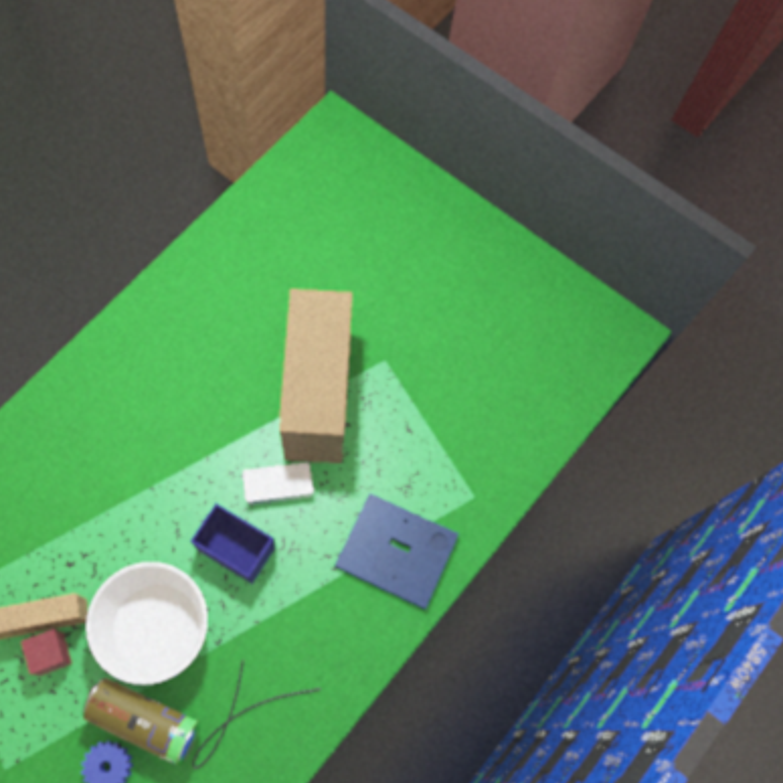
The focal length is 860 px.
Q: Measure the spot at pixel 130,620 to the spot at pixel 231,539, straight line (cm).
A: 16
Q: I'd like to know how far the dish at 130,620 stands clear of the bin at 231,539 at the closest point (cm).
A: 4
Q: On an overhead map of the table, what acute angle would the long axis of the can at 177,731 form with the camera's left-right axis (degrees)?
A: 23
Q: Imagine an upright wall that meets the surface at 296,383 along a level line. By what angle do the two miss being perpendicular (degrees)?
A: 0
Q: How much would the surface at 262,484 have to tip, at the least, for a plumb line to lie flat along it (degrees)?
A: 90
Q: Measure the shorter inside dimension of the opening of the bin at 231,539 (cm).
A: 5
